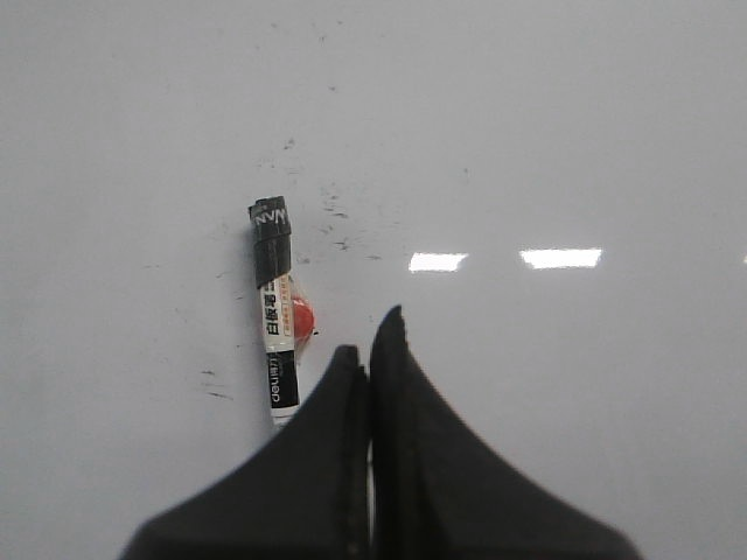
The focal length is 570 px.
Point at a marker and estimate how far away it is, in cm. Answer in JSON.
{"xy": [269, 215], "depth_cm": 29.8}
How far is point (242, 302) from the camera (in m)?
0.321
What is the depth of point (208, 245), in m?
0.324
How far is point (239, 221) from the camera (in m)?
0.325
